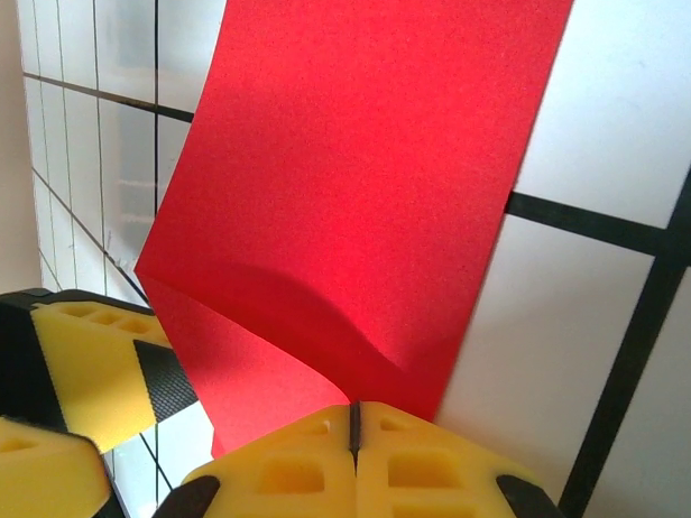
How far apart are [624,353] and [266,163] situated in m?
0.098

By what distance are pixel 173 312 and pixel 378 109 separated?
0.089 meters

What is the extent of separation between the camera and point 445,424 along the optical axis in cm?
9.3

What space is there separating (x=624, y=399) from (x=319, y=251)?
73mm

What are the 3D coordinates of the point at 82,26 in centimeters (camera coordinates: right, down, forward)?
(-16.3, -14.4, 27.4)

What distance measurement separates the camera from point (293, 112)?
0.118 m

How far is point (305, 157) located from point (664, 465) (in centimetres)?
9.6

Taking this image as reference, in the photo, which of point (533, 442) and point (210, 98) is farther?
point (210, 98)

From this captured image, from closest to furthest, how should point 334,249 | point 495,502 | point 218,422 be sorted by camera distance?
1. point 495,502
2. point 334,249
3. point 218,422

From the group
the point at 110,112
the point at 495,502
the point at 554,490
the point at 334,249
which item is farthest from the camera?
the point at 110,112

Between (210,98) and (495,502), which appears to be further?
(210,98)

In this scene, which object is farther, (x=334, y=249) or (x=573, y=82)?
(x=334, y=249)

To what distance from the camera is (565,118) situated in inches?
2.70

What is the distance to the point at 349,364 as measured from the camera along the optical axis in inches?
4.34

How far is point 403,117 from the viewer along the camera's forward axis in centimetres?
9.3

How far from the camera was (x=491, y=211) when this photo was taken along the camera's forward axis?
80mm

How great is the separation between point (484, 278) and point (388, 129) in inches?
1.51

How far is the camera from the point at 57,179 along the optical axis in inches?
15.54

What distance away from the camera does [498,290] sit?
3.18 inches

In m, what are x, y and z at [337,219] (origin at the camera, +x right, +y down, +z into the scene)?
(-0.002, -0.010, 0.111)

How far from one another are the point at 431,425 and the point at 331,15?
9.3cm

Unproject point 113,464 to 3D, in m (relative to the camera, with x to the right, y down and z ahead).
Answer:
(-0.188, 0.167, 0.354)

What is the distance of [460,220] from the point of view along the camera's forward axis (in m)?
0.085
